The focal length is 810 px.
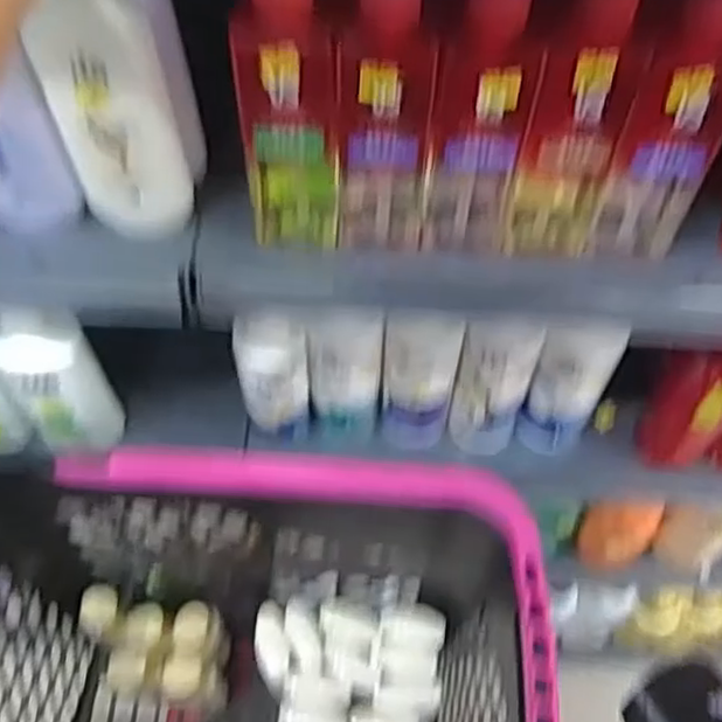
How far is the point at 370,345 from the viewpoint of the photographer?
2.521 ft

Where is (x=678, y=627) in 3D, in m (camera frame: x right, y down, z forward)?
(0.510, 0.431, 1.282)

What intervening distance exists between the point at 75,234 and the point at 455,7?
326mm

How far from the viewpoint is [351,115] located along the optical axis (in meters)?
0.497

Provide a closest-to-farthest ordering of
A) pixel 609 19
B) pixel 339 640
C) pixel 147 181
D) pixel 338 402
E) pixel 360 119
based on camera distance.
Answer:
pixel 609 19, pixel 360 119, pixel 147 181, pixel 338 402, pixel 339 640

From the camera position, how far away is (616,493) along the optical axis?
1.035 meters

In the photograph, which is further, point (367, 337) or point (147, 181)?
point (367, 337)

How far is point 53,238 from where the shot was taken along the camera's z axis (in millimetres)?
606

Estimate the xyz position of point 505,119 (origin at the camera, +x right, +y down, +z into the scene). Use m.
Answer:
(0.087, -0.146, 0.494)

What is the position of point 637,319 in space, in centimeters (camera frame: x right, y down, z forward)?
(25.2, -3.7, 73.6)

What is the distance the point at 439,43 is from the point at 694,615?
110.7 centimetres

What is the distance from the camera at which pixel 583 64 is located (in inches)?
18.31

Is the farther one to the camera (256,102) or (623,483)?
(623,483)

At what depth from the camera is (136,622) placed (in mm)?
941

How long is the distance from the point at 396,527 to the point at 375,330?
334 millimetres

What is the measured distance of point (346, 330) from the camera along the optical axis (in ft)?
2.477

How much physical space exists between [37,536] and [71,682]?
24.6 cm

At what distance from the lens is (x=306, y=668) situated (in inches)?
36.76

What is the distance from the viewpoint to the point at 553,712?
2.114ft

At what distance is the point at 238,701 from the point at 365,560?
0.867 ft

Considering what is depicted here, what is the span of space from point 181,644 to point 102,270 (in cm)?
50.0

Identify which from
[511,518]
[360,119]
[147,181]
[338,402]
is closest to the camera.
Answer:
[360,119]

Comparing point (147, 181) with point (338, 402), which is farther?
point (338, 402)
